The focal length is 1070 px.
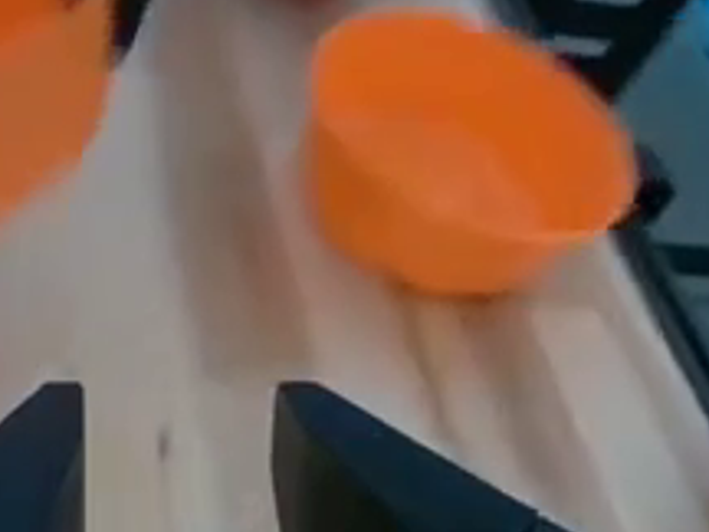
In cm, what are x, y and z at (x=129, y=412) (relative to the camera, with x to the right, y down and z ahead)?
(-6.7, 4.4, 31.4)

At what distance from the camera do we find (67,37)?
0.749 feet

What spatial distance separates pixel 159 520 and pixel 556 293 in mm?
190

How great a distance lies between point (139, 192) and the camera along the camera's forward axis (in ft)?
1.236

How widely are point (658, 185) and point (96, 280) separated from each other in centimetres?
25.9

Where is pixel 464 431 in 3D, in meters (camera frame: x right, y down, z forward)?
(0.033, 0.053, 0.361)

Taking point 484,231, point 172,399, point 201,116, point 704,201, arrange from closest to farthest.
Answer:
point 172,399 < point 484,231 < point 201,116 < point 704,201

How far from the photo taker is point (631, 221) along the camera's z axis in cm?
47.3

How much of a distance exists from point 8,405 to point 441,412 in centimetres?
14.2

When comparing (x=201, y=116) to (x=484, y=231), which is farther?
(x=201, y=116)

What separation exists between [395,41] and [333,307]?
118 mm

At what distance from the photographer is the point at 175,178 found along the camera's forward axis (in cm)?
38.8

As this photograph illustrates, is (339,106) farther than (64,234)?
Yes

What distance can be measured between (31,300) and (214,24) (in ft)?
0.599

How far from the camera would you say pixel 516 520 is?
3.14 inches

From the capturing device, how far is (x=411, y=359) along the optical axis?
37.4 cm

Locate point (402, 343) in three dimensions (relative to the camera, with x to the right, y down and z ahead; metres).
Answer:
(0.014, 0.026, 0.376)

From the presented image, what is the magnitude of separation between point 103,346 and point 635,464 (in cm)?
18.0

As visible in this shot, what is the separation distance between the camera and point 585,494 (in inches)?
14.31

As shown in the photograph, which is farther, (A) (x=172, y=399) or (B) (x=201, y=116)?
(B) (x=201, y=116)

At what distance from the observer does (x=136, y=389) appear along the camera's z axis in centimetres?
32.0

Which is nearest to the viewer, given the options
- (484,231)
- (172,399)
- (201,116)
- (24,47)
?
(24,47)

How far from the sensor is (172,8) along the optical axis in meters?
0.459
